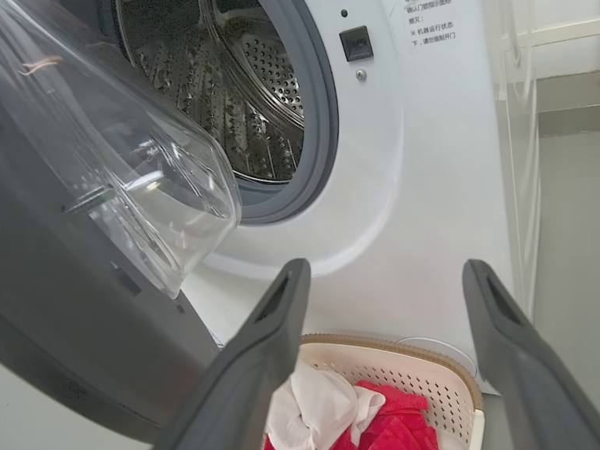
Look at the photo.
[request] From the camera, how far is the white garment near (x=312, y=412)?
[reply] Approximately 44.5 cm
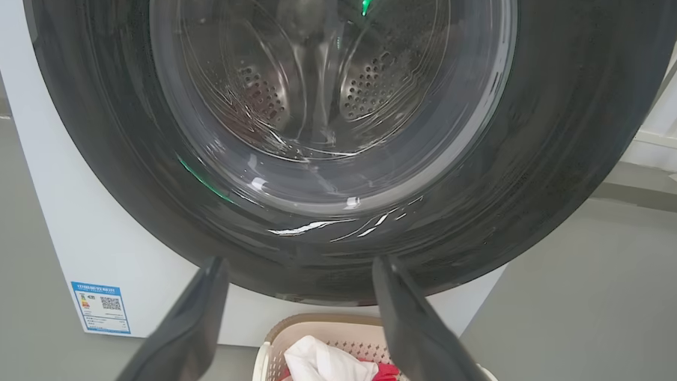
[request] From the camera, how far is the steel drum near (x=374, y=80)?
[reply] Approximately 40.6 cm
